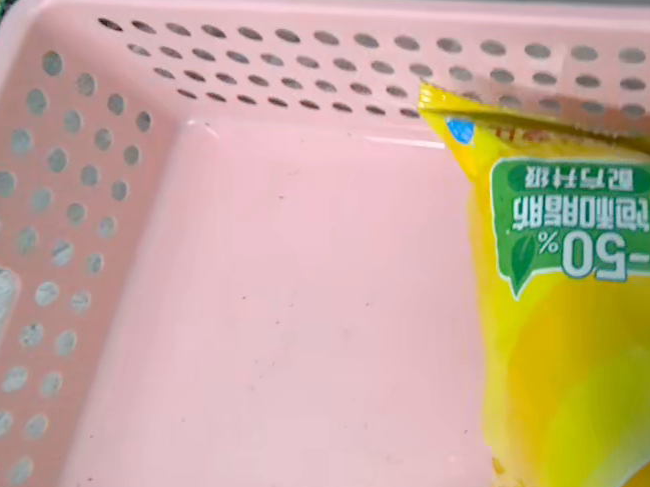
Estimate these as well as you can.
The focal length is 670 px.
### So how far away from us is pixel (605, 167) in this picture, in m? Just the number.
0.161

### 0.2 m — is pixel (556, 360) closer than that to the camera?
Yes.

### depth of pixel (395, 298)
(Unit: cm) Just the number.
26.2

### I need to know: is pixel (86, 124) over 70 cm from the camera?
No.

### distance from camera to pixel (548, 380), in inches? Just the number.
6.1

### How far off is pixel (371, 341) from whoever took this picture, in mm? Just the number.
262

